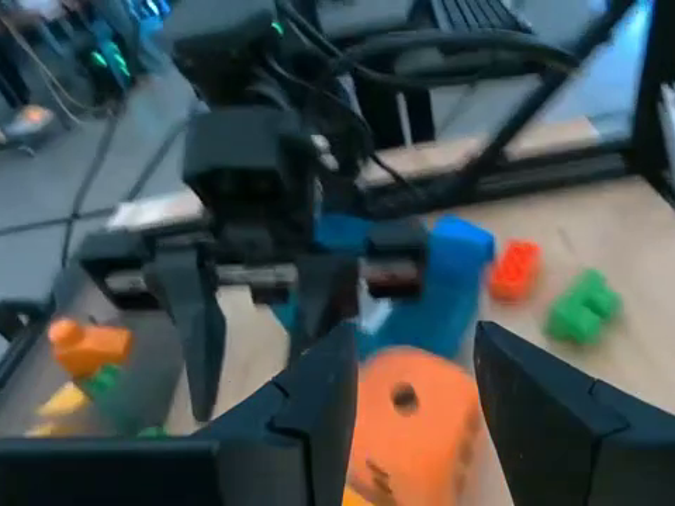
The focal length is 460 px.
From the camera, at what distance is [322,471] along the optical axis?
71 millimetres

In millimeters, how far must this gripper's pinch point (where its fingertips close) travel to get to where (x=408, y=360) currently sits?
204

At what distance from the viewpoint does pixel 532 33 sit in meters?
0.70

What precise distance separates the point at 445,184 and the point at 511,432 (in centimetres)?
48.6

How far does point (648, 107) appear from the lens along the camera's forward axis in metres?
0.47

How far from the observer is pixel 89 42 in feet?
13.83

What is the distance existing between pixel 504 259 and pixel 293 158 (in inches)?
11.31

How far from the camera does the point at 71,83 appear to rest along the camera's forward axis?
4.23 meters

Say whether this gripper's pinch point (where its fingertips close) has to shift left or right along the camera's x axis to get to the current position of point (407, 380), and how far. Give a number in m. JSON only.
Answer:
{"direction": "right", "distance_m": 0.028}

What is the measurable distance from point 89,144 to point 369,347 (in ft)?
13.16

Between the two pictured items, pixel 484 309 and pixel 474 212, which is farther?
pixel 474 212

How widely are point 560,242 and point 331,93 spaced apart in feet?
0.97

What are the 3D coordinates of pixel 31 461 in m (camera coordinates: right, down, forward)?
(-0.024, 0.016, 0.037)

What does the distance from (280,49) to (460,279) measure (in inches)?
10.64

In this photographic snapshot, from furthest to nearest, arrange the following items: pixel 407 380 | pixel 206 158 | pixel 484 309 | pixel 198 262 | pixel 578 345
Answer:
pixel 484 309 → pixel 578 345 → pixel 407 380 → pixel 198 262 → pixel 206 158

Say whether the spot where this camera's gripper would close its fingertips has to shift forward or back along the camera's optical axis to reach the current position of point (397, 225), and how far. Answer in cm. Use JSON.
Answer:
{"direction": "forward", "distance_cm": 13.2}

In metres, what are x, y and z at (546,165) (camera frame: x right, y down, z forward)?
(0.260, -0.110, 0.550)

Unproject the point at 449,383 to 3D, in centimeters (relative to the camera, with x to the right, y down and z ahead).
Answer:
(7.1, 8.2, 28.3)

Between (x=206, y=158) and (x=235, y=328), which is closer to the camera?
(x=206, y=158)

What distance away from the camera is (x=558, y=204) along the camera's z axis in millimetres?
512

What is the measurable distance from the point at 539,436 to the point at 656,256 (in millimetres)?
445

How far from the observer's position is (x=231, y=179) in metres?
0.22

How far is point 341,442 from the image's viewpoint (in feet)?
0.28

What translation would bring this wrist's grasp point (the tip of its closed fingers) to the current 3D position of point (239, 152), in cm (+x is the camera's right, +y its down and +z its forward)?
(-6.2, -6.6, 10.2)

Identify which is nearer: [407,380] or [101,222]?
[407,380]

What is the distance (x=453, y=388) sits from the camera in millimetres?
279

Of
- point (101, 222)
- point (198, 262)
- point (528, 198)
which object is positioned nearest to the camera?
point (198, 262)
